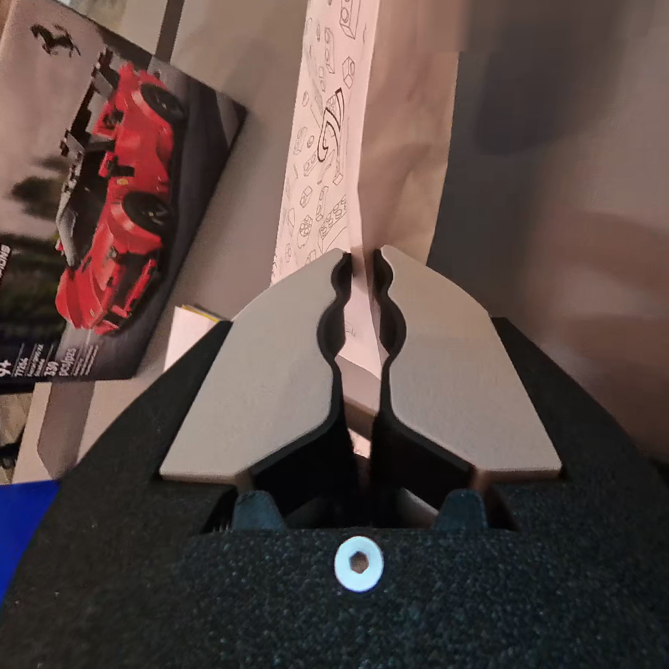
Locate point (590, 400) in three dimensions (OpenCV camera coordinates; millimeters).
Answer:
(48, 11, 75)

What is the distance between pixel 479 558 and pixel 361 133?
0.11 metres

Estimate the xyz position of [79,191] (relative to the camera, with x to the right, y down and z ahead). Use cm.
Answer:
(-16.9, -9.9, 27.4)

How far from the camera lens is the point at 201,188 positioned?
318 millimetres

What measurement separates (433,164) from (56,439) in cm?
54.2

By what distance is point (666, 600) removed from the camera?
0.170 ft

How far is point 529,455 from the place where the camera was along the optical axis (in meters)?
0.07

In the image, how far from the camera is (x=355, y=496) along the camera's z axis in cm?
19.9

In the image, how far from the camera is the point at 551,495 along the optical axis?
6.2 cm

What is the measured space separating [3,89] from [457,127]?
0.25m

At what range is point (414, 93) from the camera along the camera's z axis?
0.12 meters

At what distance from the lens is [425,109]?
0.12 meters

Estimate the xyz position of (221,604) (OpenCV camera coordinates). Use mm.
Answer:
(-12, 30, 52)

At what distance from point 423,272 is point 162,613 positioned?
0.287ft

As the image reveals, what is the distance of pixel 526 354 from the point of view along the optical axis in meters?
0.08

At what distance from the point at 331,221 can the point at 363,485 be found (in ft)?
0.41

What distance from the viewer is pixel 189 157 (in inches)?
11.78
